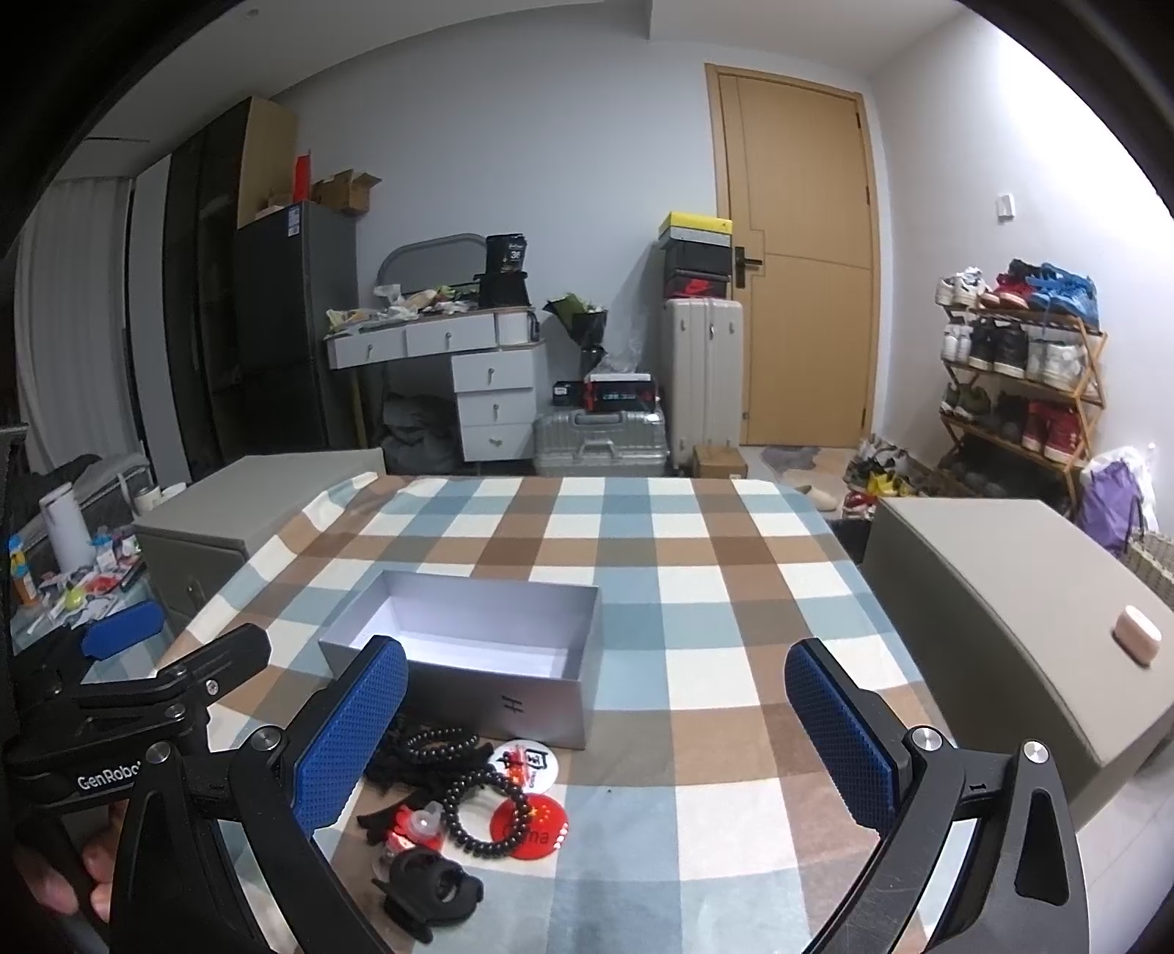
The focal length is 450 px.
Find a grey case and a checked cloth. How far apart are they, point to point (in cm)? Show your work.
Grey case: pixel (577, 442), depth ≈ 158.0 cm
Checked cloth: pixel (715, 836), depth ≈ 19.3 cm
Offset across the image ≈ 43.7 cm
Depth offset = 158.0 − 19.3 = 138.7 cm
Total distance = √(offset across the image² + depth offset²) = √(43.7² + 138.7²) = 145.4 cm
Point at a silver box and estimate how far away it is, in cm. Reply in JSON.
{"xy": [503, 657], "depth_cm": 33.3}
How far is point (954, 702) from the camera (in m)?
0.267
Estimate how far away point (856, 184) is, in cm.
163.9
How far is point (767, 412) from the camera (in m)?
2.220
